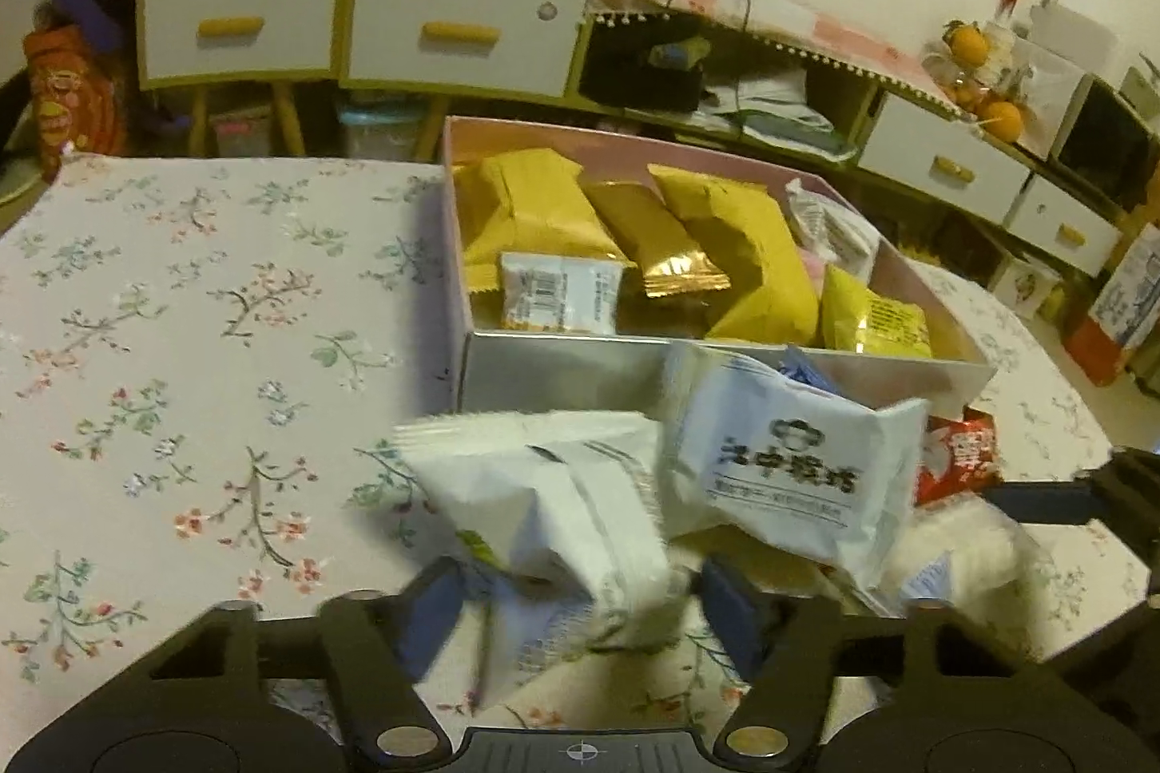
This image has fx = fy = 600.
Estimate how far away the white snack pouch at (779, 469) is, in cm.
17.5
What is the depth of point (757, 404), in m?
0.167
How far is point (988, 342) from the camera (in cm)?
37.0
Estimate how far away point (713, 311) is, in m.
0.249
